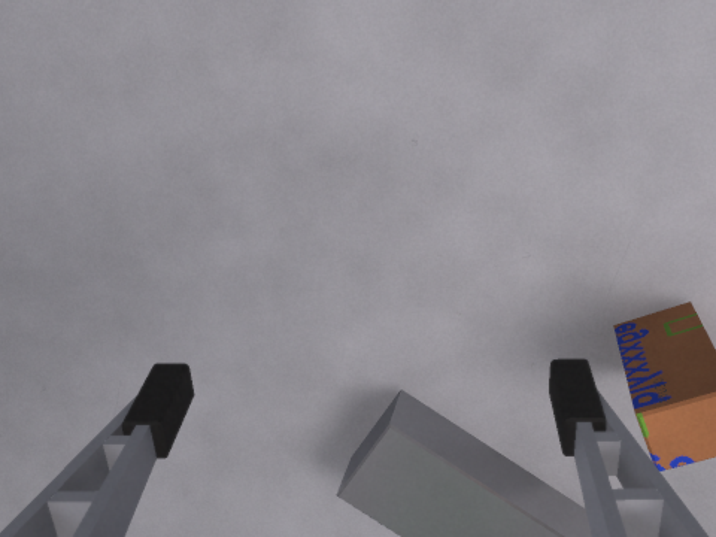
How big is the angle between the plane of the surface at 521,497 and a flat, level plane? approximately 90°
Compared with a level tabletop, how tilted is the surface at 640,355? approximately 90°
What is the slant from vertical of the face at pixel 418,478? approximately 90°
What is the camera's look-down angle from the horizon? approximately 68°
